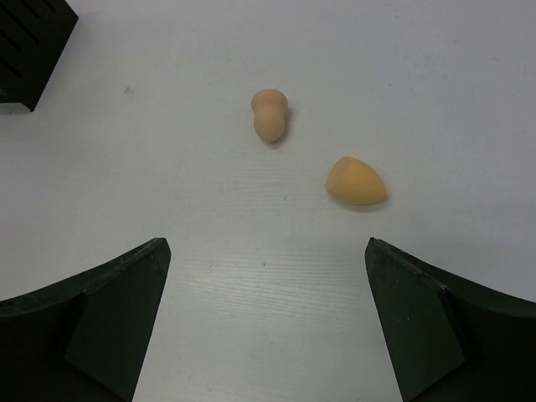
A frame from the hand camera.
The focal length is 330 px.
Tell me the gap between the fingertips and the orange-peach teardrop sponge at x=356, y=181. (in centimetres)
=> 15.7 centimetres.
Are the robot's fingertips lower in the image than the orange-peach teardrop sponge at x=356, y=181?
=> Yes.
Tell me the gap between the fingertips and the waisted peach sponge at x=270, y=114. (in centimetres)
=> 21.4 centimetres.
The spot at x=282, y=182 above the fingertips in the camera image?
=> Yes.
